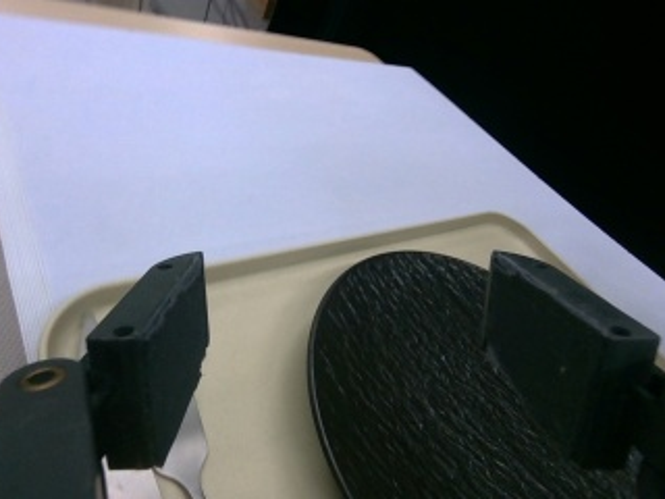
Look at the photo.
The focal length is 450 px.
| which farther the spot at [580, 396] or the plate at [431, 375] | the plate at [431, 375] |
| which farther the spot at [470, 44] or the spot at [61, 400] | the spot at [470, 44] |
| which farther the spot at [547, 196] or the spot at [123, 181] | the spot at [547, 196] |
| which farther the spot at [34, 146] or the spot at [433, 44] | the spot at [433, 44] |
| Euclidean the spot at [34, 146]–the plate at [431, 375] | 26.3 cm |
